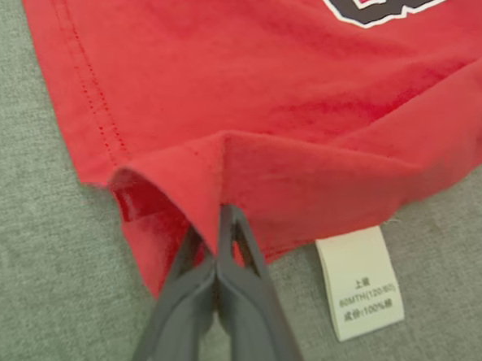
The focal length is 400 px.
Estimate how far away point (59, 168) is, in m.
0.129
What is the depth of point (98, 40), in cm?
15.4
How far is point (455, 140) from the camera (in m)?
0.137
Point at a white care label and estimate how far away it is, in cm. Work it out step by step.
Location: (361, 282)
Edges: (348, 233), (372, 331)
Size in pixels = √((372 - 348)² + (331 - 233)²) = 101 px
Actual size ≈ 3.1 cm
Distance from the camera = focal length × actual size / size in pixels = 400 × 3.1 / 101 = 12.3 cm
